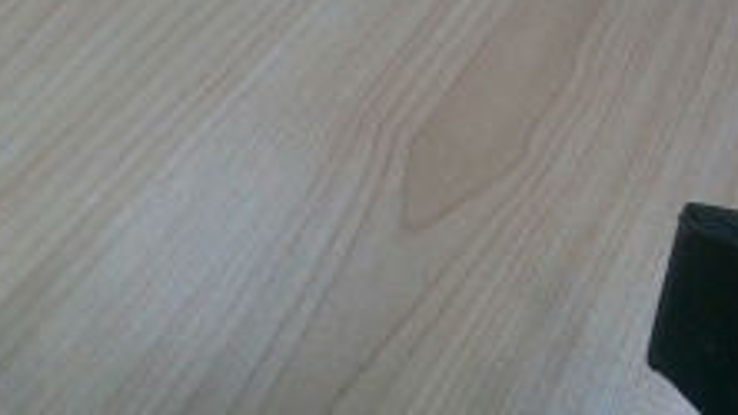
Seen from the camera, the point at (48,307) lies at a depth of 131 mm.
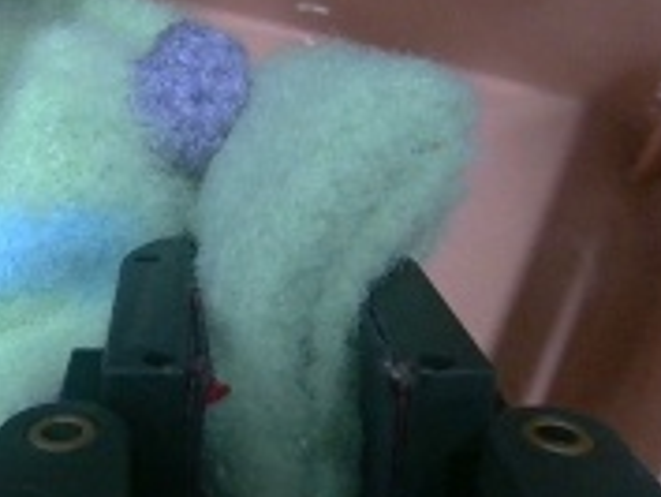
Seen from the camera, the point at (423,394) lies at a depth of 74 mm.
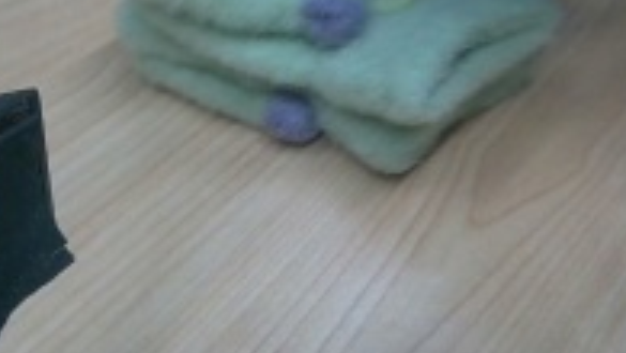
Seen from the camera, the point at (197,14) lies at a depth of 182 mm.
